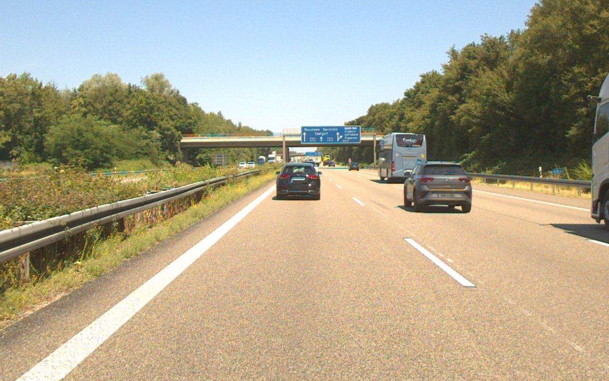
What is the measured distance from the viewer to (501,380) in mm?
5483

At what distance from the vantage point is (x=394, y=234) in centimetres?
1664

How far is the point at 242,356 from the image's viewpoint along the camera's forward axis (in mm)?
6180

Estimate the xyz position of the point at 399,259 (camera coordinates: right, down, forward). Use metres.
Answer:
(1.53, 1.05, 12.35)

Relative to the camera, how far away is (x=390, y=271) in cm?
1095

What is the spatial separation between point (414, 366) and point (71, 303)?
13.5ft

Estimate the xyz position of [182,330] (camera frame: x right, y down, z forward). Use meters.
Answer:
(-1.11, 1.21, 7.11)

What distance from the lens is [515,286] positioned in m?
9.62

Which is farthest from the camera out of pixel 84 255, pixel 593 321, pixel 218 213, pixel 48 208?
pixel 218 213

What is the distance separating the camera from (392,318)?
7.57 m

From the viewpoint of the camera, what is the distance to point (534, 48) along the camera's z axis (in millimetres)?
54817

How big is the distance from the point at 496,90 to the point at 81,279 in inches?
2375

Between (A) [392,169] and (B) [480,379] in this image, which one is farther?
(A) [392,169]

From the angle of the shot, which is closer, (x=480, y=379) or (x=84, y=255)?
(x=480, y=379)

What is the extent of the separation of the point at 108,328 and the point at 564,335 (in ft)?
13.6

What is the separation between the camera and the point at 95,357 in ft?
20.1

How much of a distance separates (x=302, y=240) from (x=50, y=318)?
25.3 feet

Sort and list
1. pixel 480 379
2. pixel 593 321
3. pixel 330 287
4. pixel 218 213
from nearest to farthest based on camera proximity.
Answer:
pixel 480 379 < pixel 593 321 < pixel 330 287 < pixel 218 213

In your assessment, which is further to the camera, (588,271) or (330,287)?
(588,271)

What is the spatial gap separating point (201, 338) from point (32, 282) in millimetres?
3189

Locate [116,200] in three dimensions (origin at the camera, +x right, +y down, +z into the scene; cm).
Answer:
(-319, 17, 1319)

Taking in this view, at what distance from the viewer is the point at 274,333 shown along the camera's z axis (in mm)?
6971

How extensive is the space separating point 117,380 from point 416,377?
2131 mm
